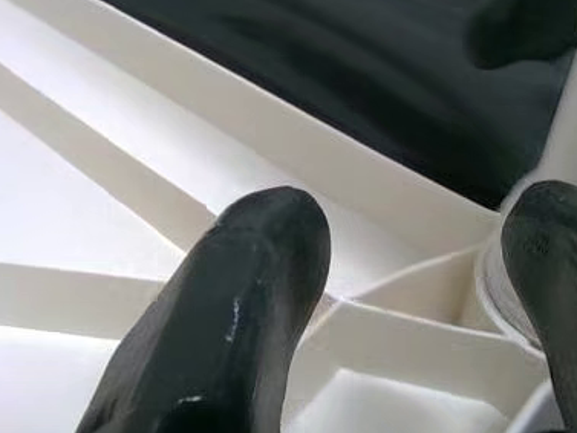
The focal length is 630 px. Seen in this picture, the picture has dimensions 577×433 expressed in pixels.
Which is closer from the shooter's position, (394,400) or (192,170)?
(394,400)

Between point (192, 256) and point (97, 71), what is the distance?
0.248 m

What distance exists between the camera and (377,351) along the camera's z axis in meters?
0.167

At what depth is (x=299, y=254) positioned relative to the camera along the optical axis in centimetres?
8.8

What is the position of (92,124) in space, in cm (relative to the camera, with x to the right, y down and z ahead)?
(-8.1, -3.9, 26.5)

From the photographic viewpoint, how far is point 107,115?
0.270 metres

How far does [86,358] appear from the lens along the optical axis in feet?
0.616

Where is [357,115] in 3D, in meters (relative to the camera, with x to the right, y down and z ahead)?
(0.027, -0.039, 0.237)

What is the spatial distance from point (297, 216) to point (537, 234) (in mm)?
34

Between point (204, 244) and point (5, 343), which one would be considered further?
point (5, 343)

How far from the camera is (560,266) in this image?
76 mm

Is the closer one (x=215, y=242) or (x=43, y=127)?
(x=215, y=242)

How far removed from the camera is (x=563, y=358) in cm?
7.6

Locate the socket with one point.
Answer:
(492, 279)

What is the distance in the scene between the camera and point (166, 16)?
0.967ft

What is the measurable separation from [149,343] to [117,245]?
16.6cm

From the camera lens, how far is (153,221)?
0.228 metres

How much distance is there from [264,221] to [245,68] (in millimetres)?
194
